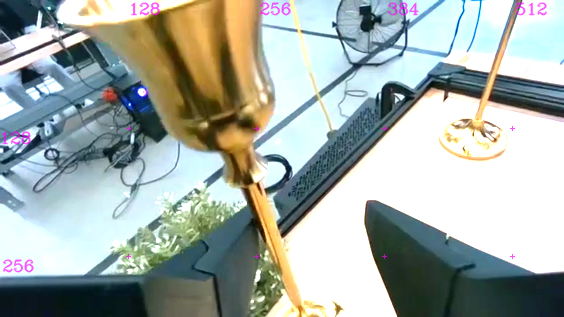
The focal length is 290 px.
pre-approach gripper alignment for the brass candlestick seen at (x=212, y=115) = left by 2.5 cm, then up by 4.4 cm
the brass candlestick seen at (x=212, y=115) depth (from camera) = 6.0 cm
